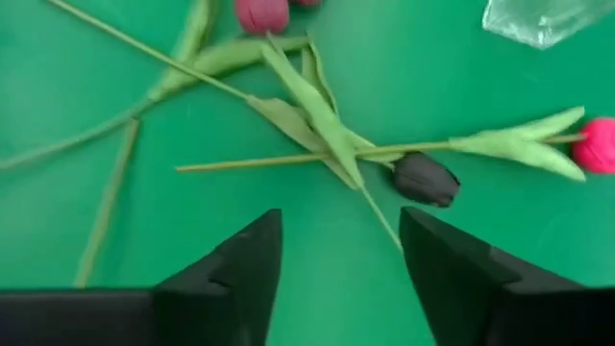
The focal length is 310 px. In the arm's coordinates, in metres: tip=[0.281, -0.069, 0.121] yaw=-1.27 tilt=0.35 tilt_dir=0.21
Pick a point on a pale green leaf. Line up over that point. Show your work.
Pale green leaf: at (325, 121)
Where the gripper would land: (314, 194)
Offset right in the image ≈ 0.005 m
Offset up in the image ≈ 0.052 m
Image right, in the arm's axes = (cos(yaw), sin(yaw)) = (cos(-1.27), sin(-1.27)) = (0.296, -0.955)
Image up, in the arm's axes = (-sin(yaw), cos(yaw)) = (0.955, 0.296)
Move = offset right × image right + offset up × image up = 0.005 × (0.296, -0.955) + 0.052 × (0.955, 0.296) = (0.051, 0.011) m
Goal = tip + move = (0.281, -0.069) + (0.051, 0.011) = (0.332, -0.058) m
Length of the move = √(0.051² + 0.011²) = 0.052 m
Already lined up (within 0.02 m)? 0.052 ≥ 0.02, so no
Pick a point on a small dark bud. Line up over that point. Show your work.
Small dark bud: at (426, 183)
Where the gripper would land: (314, 194)
Offset right in the image ≈ 0.074 m
Offset up in the image ≈ 0.010 m
Image right, in the arm's axes = (cos(yaw), sin(yaw)) = (cos(-1.27), sin(-1.27)) = (0.296, -0.955)
Image up, in the arm's axes = (-sin(yaw), cos(yaw)) = (0.955, 0.296)
Move = offset right × image right + offset up × image up = 0.074 × (0.296, -0.955) + 0.010 × (0.955, 0.296) = (0.031, -0.068) m
Goal = tip + move = (0.281, -0.069) + (0.031, -0.068) = (0.312, -0.137) m
Length of the move = √(0.031² + (-0.068)²) = 0.075 m
Already lined up (within 0.02 m)? 0.075 ≥ 0.02, so no
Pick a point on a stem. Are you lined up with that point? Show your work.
Stem: at (108, 203)
Where the gripper would land: (314, 194)
Offset right in the image ≈ -0.157 m
Offset up in the image ≈ -0.008 m
Image right, in the arm's axes = (cos(yaw), sin(yaw)) = (cos(-1.27), sin(-1.27)) = (0.296, -0.955)
Image up, in the arm's axes = (-sin(yaw), cos(yaw)) = (0.955, 0.296)
Move = offset right × image right + offset up × image up = -0.157 × (0.296, -0.955) + (-0.008) × (0.955, 0.296) = (-0.054, 0.148) m
Goal = tip + move = (0.281, -0.069) + (-0.054, 0.148) = (0.227, 0.079) m
Length of the move = √((-0.054)² + 0.148²) = 0.158 m
Lined up (within 0.02 m)? 0.158 ≥ 0.02, so no
